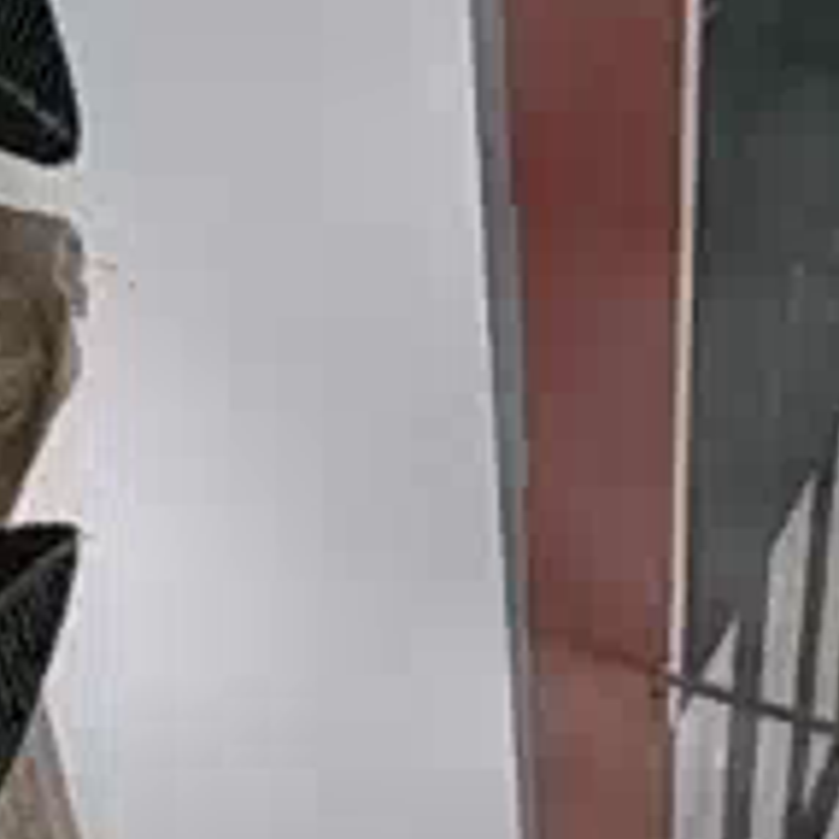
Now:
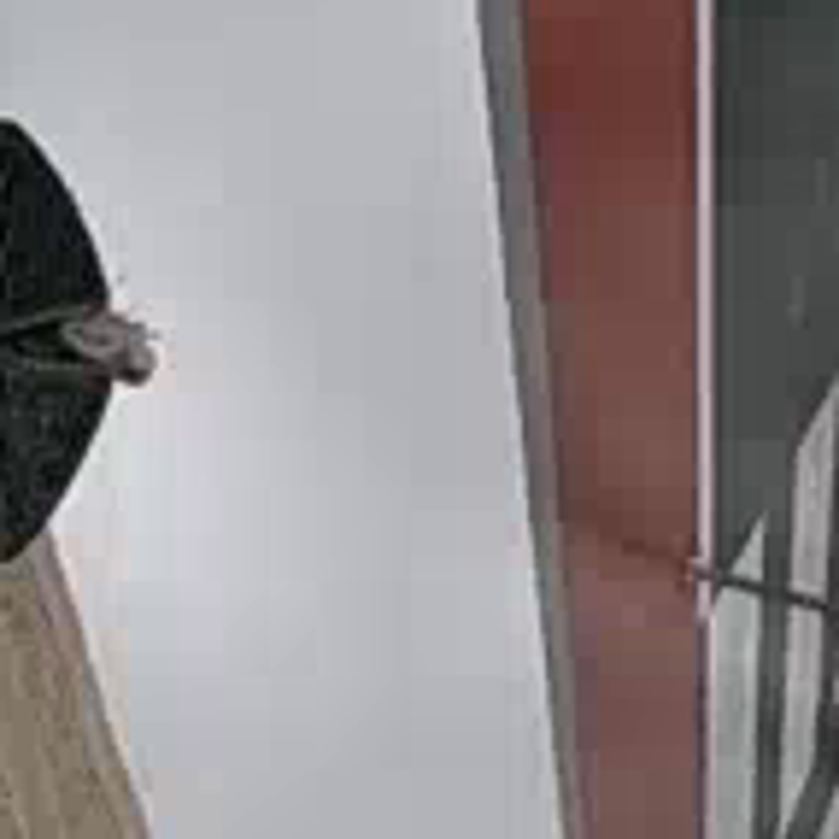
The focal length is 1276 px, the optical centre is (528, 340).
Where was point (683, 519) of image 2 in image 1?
[654, 626]
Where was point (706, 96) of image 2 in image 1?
[689, 205]
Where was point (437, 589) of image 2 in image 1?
[415, 760]
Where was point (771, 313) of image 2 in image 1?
[747, 418]
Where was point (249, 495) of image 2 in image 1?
[239, 686]
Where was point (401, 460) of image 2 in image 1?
[387, 639]
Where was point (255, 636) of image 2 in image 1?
[238, 823]
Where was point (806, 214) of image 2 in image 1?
[784, 320]
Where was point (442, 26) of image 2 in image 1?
[445, 225]
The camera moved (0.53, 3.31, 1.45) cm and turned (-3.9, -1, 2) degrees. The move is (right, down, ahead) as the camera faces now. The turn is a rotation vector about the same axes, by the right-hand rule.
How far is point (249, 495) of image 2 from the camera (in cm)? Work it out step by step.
Same point in image 1: (239, 686)
Lens distortion: small
Without the rotation = (239, 686) rotated by (3.9, 1, -2) degrees = (277, 602)
Disparity in y = 602 - 495 = 107 px
Pixels from centre = 602 - 340 = 262 px
Depth = (focal length × move down - pixels from centre × move ahead) / disparity = (1276 × 3.31 - 262 × 1.45) / 107 = (4223.56 - 379.9) / 107 = 3843.66 / 107 = 35.9 cm
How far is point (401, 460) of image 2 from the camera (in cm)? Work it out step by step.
Same point in image 1: (387, 639)
Lens distortion: small
Without the rotation = (387, 639) rotated by (3.9, 1, -2) degrees = (420, 553)
Disparity in y = 553 - 460 = 93 px
Pixels from centre = 553 - 340 = 213 px
Depth = (focal length × move down - pixels from centre × move ahead) / disparity = (1276 × 3.31 - 213 × 1.45) / 93 = (4223.56 - 308.85) / 93 = 3914.71 / 93 = 42.1 cm
